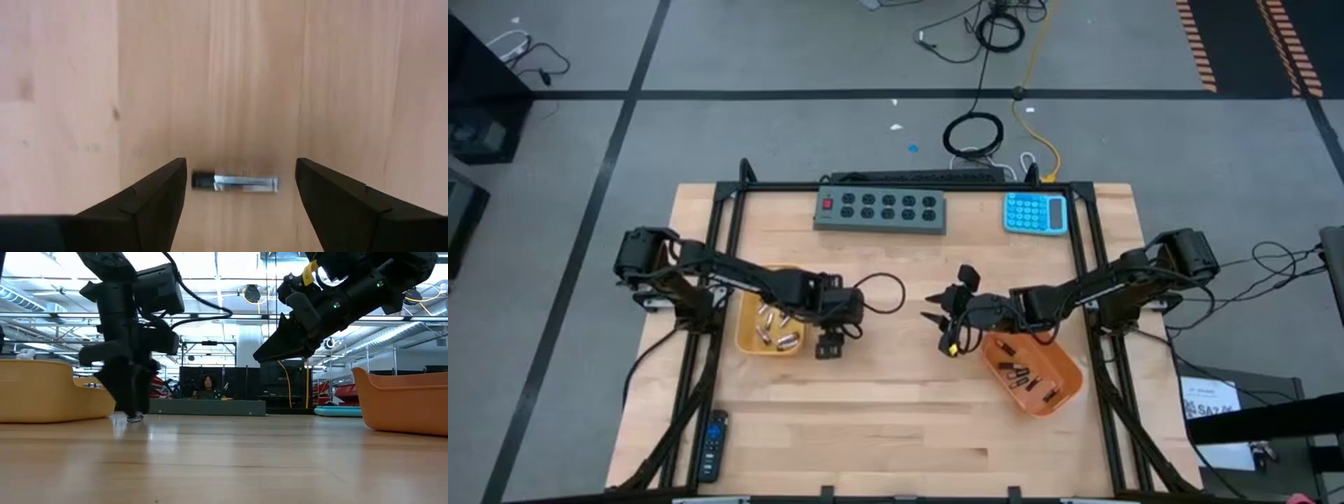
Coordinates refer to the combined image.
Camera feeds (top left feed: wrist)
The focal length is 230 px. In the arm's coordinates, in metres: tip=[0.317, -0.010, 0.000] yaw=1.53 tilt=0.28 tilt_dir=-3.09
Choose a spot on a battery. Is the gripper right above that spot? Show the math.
Battery: pixel (235, 182)
Where the gripper would land: (246, 163)
Offset right in the picture ≈ -0.006 m
Offset up in the picture ≈ -0.010 m
Picture right, in the arm's axes = (cos(yaw), sin(yaw)) = (cos(1.53), sin(1.53)) = (0.041, 0.999)
Picture up, in the arm's axes = (-sin(yaw), cos(yaw)) = (-0.999, 0.041)
Move = offset right × picture right + offset up × picture up = -0.006 × (0.041, 0.999) + (-0.010) × (-0.999, 0.041) = (0.010, -0.006) m
Goal = tip + move = (0.317, -0.010) + (0.010, -0.006) = (0.327, -0.016) m
Length of the move = √(0.010² + (-0.006)²) = 0.012 m
Lined up (within 0.02 m)? 0.012 < 0.02, so yes
